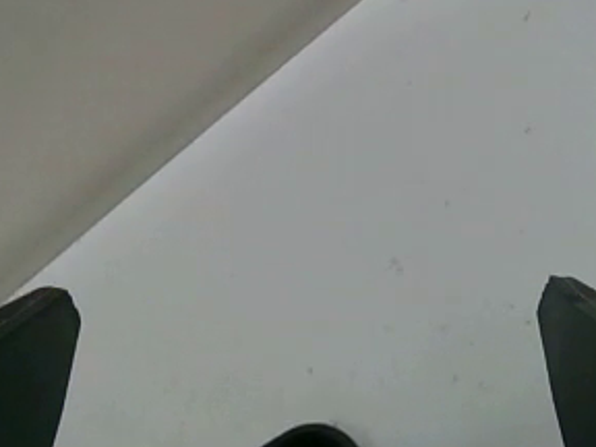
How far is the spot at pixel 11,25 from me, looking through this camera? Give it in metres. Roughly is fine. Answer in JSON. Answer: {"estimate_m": 0.60}
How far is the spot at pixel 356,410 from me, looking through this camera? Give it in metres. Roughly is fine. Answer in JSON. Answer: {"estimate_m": 0.43}
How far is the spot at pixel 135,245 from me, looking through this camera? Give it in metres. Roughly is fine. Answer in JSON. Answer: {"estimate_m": 0.64}
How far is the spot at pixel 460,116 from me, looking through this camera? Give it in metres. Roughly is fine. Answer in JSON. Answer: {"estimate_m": 0.49}
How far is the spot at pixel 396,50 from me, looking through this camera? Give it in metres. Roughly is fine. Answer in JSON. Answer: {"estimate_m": 0.56}
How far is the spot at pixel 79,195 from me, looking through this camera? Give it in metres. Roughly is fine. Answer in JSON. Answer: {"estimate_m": 0.72}
